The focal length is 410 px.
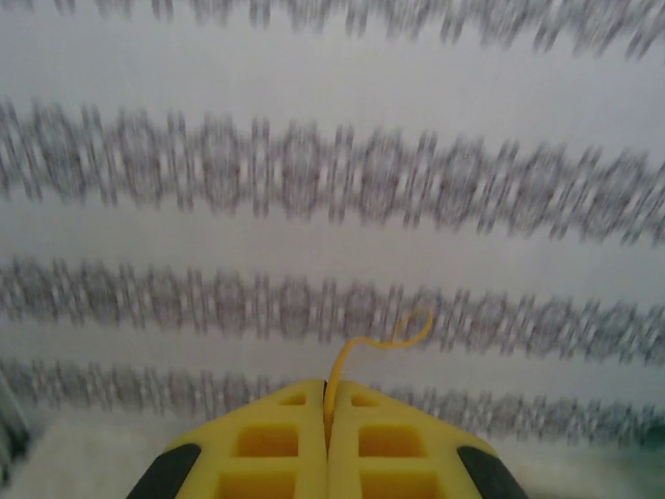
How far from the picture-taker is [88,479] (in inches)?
17.04

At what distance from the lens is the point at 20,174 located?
0.312 meters

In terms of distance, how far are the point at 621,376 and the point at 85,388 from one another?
56.9 cm

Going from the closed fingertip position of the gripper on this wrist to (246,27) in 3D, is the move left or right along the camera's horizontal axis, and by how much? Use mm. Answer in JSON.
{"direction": "left", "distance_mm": 50}

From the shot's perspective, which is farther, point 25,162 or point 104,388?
point 104,388

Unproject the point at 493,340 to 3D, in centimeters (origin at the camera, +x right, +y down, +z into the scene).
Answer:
(16.1, 8.4, 39.1)

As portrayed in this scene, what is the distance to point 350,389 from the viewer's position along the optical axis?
0.086 metres

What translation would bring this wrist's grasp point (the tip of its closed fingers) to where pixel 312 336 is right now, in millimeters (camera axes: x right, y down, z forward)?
(-14, 46, 301)

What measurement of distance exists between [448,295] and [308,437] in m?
0.316

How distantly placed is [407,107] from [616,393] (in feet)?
1.254

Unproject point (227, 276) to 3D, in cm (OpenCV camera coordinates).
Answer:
(-8.7, 2.0, 36.0)

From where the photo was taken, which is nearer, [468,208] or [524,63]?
[524,63]

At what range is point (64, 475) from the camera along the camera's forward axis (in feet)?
1.428

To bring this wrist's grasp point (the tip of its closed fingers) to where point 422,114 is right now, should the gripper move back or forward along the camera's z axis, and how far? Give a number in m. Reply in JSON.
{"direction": "forward", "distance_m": 0.188}

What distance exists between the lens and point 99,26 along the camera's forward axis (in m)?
0.256

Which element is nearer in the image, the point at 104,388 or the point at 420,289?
the point at 420,289

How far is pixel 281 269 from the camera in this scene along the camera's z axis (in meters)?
0.355

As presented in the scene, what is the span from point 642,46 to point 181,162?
1.042 ft

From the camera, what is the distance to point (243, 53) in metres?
0.264

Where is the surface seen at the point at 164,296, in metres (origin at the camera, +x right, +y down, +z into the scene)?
(-0.148, 0.040, 0.374)

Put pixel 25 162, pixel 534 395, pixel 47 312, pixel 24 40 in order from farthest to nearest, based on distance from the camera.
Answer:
pixel 534 395 > pixel 47 312 > pixel 25 162 > pixel 24 40

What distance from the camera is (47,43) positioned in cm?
26.3

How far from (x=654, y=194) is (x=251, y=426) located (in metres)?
0.361

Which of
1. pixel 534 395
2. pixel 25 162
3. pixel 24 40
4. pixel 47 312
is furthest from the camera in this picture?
pixel 534 395

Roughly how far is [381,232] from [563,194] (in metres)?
0.141

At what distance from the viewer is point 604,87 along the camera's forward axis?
26.8cm

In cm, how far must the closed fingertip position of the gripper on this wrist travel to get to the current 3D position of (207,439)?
3.4
